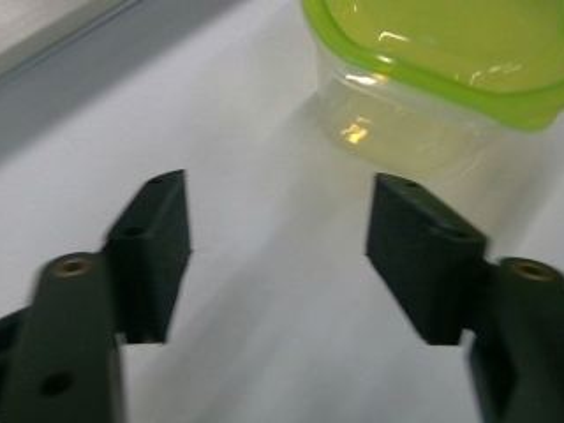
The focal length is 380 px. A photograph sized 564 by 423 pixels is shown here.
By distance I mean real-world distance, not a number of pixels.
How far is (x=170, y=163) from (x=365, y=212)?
0.282 ft

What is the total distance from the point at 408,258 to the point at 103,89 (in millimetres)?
165

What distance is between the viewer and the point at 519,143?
181 mm

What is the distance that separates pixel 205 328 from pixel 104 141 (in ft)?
0.32

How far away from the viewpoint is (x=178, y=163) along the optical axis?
0.17 m

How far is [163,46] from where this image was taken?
196 mm

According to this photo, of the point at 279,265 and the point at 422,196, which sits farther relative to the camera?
the point at 279,265

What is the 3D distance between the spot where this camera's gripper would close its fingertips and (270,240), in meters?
0.04

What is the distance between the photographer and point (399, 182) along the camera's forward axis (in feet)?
0.34

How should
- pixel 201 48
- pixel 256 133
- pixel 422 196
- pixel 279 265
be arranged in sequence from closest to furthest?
pixel 422 196 < pixel 279 265 < pixel 256 133 < pixel 201 48

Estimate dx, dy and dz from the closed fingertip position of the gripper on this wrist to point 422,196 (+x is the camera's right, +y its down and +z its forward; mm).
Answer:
(32, -6, -17)

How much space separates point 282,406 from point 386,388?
35 millimetres

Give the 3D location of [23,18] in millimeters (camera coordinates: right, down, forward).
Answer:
(-129, -96, 181)

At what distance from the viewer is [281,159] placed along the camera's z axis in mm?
169

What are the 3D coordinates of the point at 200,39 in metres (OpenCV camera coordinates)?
(-0.044, -0.091, 0.200)

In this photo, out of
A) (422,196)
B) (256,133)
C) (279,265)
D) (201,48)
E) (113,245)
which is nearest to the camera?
(113,245)

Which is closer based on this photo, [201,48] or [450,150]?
[450,150]

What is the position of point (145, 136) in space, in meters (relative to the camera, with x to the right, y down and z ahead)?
(-0.062, -0.034, 0.170)

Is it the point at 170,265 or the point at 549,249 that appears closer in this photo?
the point at 170,265

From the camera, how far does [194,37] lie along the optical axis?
0.658 ft

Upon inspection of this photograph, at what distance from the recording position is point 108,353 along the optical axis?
5.3 centimetres

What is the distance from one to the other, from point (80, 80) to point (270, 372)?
0.537 ft

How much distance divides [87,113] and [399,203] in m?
0.15

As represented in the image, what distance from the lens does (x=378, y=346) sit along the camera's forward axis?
136mm

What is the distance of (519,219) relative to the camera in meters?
0.16

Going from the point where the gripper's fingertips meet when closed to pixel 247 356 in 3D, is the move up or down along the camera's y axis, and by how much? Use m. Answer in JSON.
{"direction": "down", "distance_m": 0.048}

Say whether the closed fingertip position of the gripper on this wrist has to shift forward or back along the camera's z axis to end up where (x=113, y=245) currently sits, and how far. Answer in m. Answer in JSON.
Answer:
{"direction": "back", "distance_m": 0.039}
